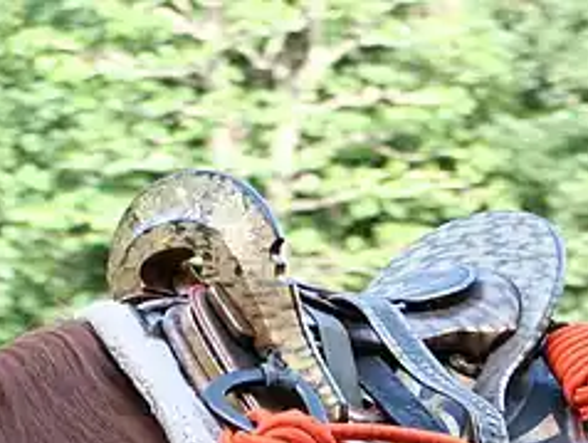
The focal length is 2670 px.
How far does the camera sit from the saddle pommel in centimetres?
It's about 242cm away.
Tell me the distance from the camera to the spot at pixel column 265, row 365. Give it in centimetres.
Its depth is about 237cm.
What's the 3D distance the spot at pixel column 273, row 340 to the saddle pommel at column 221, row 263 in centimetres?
It comes to 9cm.
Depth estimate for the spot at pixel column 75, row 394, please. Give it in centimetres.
It's roughly 236cm from the lens.
